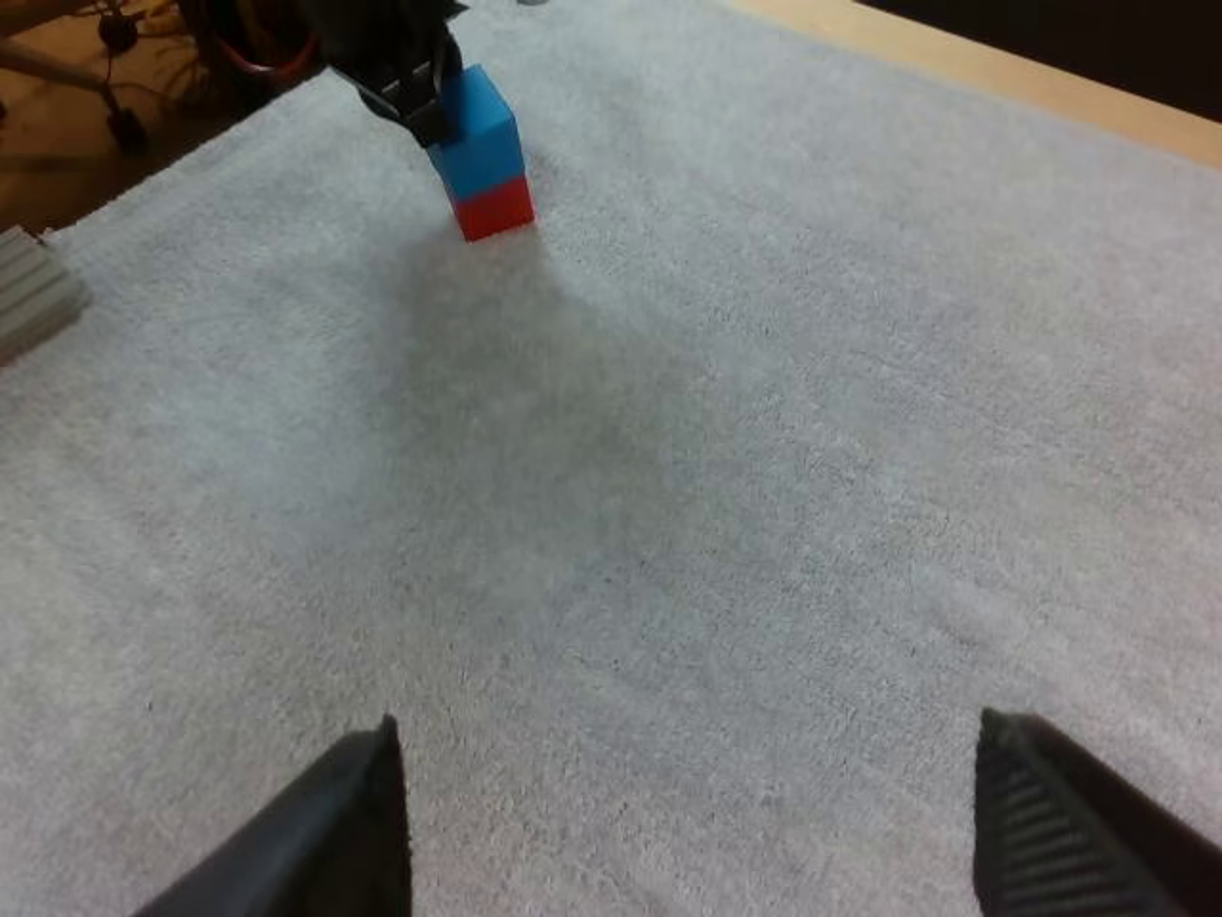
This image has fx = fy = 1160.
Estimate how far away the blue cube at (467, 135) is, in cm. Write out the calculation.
Physical size: about 4.4 cm
Endpoints: (430, 154), (510, 114)
Apparent size = sqrt((510 - 430)^2 + (154 - 114)^2) = 89 px
Distance = focal length * physical size / apparent size = 1160 * 4.4 / 89 = 57.3 cm
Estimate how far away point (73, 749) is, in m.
0.453
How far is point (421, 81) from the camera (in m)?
0.524
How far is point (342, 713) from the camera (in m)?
0.448
